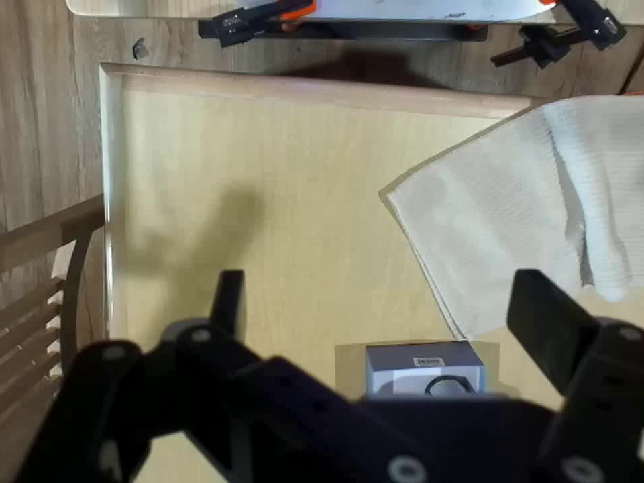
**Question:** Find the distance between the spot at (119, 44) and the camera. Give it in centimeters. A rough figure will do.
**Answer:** 123

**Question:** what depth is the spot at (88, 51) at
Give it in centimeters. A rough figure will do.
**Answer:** 123

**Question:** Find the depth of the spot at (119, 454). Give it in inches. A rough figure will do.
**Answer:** 3

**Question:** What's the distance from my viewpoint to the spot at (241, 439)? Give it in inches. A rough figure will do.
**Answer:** 4

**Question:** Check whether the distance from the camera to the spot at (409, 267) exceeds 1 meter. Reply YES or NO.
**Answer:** NO.

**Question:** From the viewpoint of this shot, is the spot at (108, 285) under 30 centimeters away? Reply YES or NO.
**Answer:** NO.

